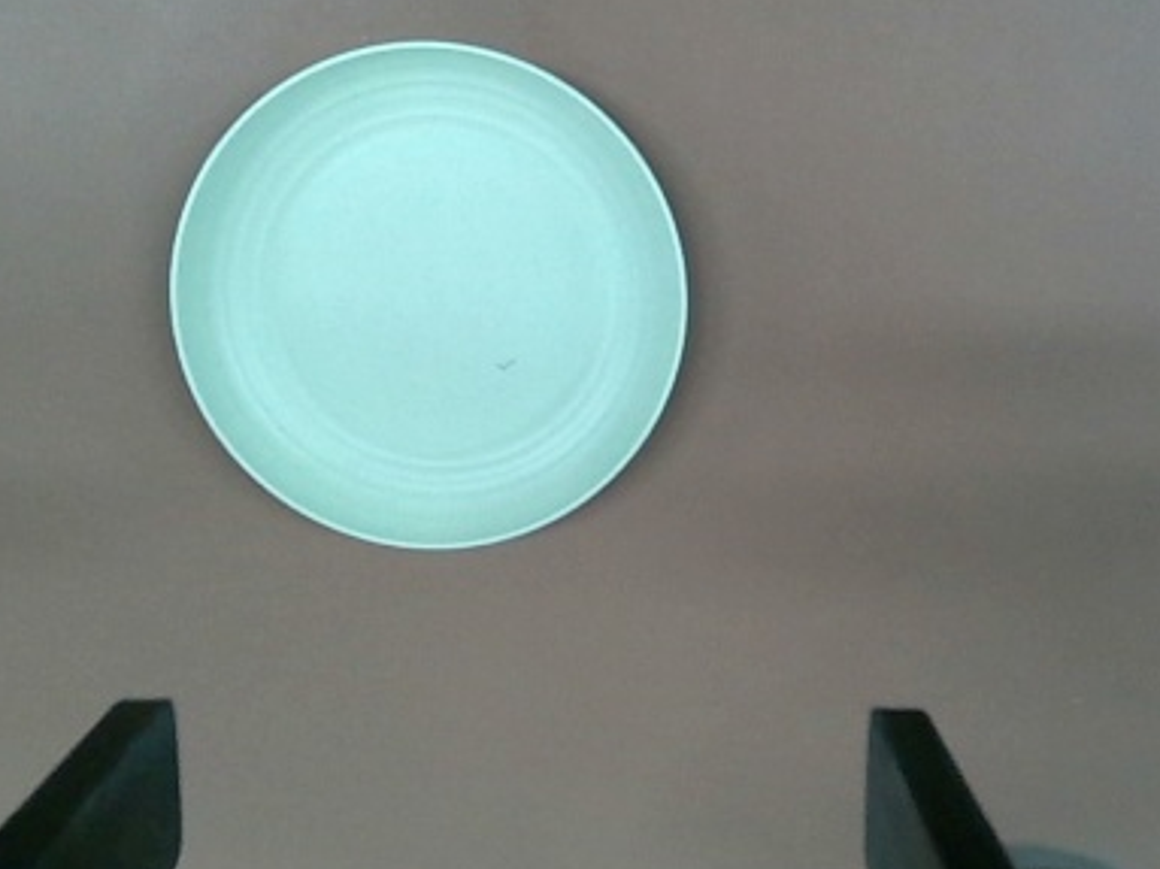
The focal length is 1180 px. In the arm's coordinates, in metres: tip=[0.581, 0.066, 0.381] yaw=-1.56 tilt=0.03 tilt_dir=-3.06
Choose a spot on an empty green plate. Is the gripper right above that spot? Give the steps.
Empty green plate: pixel (428, 295)
Going straight down, the gripper lands at: (576, 314)
Offset right in the picture: about -0.067 m
Offset up in the picture: about 0.010 m
Picture right, in the arm's axes = (cos(yaw), sin(yaw)) = (cos(-1.56), sin(-1.56)) = (0.011, -1.000)
Picture up, in the arm's axes = (-sin(yaw), cos(yaw)) = (1.000, 0.011)
Move = offset right * picture right + offset up * picture up = -0.067 * (0.011, -1.000) + 0.010 * (1.000, 0.011) = (0.009, 0.067) m
Target = tip + move = (0.581, 0.066) + (0.009, 0.067) = (0.590, 0.133) m
Distance to move = sqrt(0.009^2 + 0.067^2) = 0.068 m
Lined up (within 0.02 m)? 0.068 >= 0.02, so no
